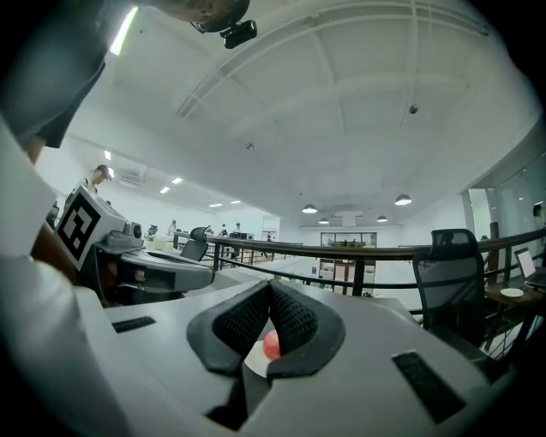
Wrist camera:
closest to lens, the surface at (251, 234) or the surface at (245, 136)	surface at (245, 136)
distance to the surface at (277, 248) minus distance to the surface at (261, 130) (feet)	-5.5
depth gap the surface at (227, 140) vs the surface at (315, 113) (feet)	2.5
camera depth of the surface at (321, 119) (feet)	7.4
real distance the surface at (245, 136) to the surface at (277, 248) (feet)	9.8
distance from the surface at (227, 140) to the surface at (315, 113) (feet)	7.1
